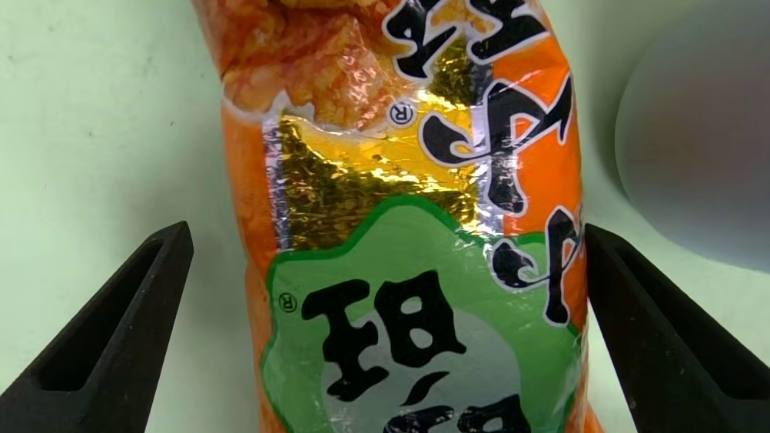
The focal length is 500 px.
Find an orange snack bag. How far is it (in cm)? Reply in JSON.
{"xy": [401, 129], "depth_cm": 8.7}
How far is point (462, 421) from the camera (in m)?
0.10
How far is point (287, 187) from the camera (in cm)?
9.4
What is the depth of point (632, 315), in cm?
9.3
